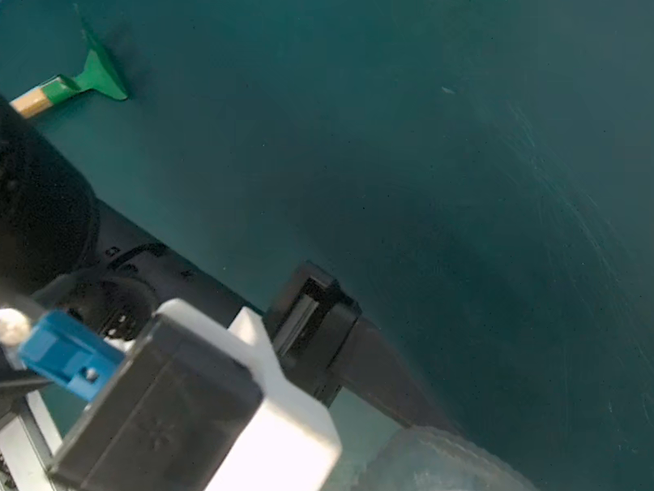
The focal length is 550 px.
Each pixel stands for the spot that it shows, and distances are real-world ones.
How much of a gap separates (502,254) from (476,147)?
0.087 meters

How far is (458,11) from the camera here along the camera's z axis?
0.471m

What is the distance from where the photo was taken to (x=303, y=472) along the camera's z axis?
11.6 centimetres

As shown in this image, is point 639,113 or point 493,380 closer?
point 493,380

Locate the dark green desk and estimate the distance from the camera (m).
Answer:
(508, 130), 0.413 m

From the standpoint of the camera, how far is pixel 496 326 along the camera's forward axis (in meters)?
0.359

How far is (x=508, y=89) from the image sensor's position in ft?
1.400

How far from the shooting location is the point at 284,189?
1.499ft

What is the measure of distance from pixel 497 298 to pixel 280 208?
0.603ft

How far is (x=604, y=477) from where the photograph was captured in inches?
11.86

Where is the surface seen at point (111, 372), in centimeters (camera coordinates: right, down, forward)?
(-4.3, 2.5, 12.5)

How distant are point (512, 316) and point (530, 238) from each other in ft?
0.187

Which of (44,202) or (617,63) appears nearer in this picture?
(44,202)

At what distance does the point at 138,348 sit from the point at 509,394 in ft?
0.924

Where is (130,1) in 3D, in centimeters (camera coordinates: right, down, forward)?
(-17.7, -21.4, 59.4)

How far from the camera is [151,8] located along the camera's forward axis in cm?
58.1

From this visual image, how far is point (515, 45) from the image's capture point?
1.445ft

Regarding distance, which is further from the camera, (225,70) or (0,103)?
(225,70)
